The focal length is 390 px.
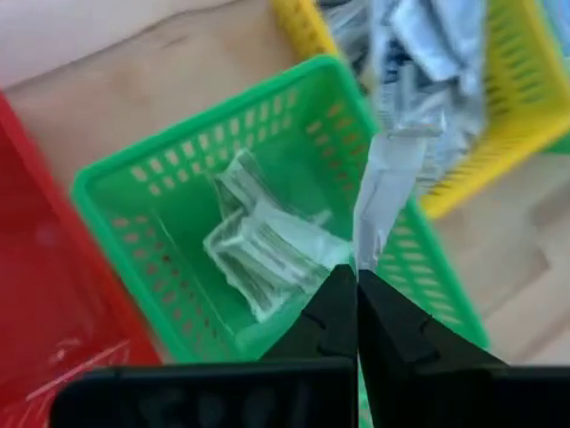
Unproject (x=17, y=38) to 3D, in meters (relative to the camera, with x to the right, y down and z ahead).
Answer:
(-0.122, -0.080, 0.189)

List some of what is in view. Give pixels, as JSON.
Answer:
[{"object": "silvery packet", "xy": [382, 196]}]

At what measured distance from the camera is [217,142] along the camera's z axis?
0.17 meters

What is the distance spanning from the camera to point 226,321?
0.20 meters

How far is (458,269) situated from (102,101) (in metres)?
0.22

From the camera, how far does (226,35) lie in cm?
20.7

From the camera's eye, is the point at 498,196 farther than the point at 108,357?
Yes

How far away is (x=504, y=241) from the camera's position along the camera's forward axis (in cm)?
23.6

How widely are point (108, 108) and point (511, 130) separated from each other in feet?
0.69

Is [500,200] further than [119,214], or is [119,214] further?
[500,200]

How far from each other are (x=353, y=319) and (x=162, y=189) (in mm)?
131

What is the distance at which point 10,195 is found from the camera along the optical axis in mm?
183

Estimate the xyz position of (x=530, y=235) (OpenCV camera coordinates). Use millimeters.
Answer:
(163, 15, 240)

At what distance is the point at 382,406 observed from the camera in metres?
0.07

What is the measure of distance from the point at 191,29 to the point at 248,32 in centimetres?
2.9

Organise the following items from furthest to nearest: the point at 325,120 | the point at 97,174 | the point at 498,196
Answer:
the point at 498,196 > the point at 325,120 > the point at 97,174

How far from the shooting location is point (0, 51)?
7.36 inches

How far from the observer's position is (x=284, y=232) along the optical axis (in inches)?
7.27
